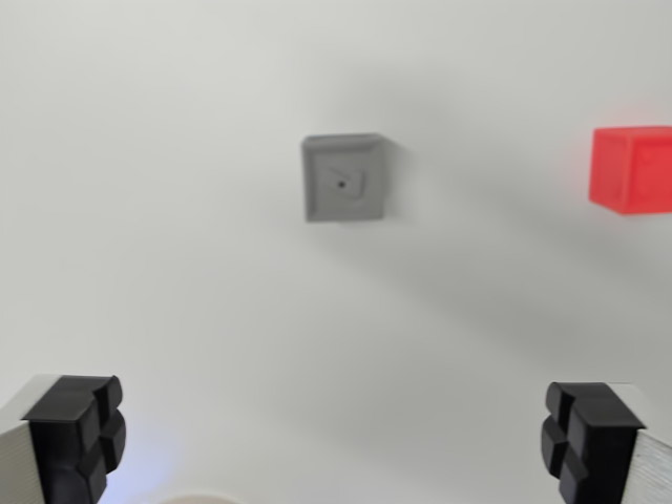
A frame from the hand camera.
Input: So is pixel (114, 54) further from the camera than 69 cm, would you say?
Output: Nope
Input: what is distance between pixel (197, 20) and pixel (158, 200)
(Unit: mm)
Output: 135 mm
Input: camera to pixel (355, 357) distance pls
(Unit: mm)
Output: 452 mm
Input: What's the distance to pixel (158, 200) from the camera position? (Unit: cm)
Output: 41.4 cm
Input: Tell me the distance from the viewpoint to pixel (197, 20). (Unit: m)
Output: 0.379 m
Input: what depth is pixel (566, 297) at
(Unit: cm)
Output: 43.6 cm
